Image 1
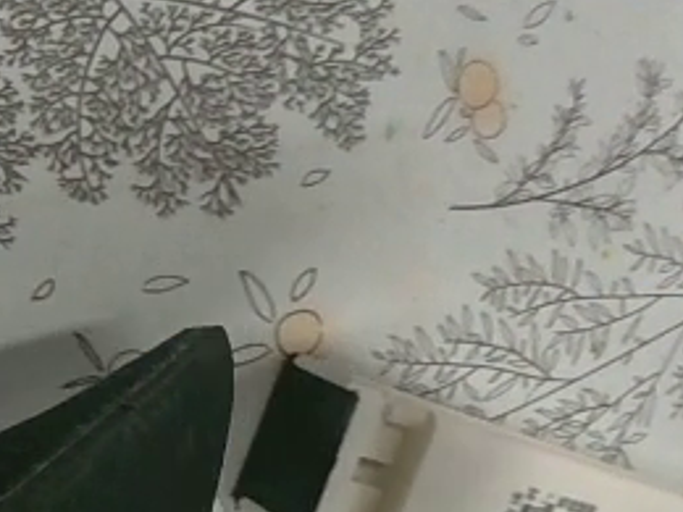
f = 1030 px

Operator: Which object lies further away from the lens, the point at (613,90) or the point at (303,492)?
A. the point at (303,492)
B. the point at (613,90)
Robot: B. the point at (613,90)
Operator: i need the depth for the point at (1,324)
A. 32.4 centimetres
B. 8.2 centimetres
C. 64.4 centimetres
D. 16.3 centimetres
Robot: D. 16.3 centimetres
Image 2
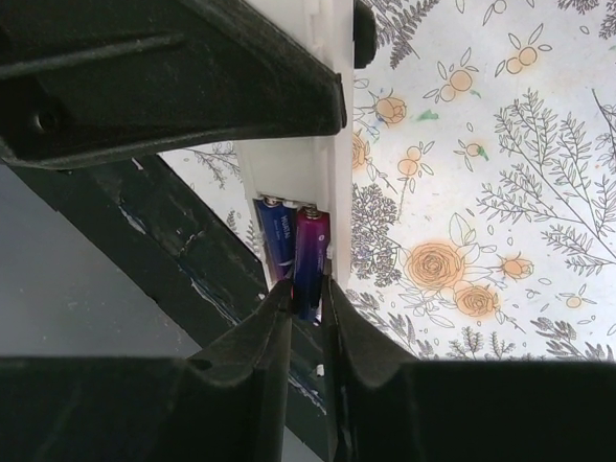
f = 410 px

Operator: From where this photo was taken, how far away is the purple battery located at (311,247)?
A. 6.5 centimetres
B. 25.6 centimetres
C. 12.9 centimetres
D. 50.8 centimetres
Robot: C. 12.9 centimetres
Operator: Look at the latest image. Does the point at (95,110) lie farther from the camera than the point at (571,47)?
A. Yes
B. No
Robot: B. No
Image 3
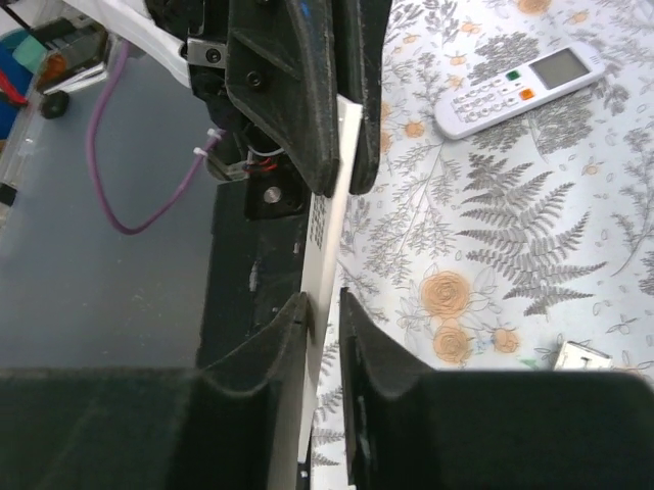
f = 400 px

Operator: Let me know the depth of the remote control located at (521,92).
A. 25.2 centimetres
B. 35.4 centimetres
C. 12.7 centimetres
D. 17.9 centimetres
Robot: B. 35.4 centimetres
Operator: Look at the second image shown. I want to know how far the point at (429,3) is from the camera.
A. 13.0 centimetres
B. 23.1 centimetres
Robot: B. 23.1 centimetres
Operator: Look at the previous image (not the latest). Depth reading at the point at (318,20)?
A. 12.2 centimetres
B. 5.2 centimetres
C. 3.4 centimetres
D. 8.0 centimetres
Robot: D. 8.0 centimetres
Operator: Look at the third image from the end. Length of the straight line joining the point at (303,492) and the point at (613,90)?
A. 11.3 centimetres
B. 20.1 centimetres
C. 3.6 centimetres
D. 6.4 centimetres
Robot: A. 11.3 centimetres
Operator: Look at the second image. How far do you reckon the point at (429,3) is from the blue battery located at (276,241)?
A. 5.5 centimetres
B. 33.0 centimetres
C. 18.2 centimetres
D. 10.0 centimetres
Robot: C. 18.2 centimetres
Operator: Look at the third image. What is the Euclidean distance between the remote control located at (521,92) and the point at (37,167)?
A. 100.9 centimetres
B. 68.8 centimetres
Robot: B. 68.8 centimetres
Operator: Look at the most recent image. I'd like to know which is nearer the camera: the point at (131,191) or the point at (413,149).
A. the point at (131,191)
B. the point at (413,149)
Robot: B. the point at (413,149)
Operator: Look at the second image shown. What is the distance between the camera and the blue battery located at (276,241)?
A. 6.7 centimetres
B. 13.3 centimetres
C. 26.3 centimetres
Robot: B. 13.3 centimetres
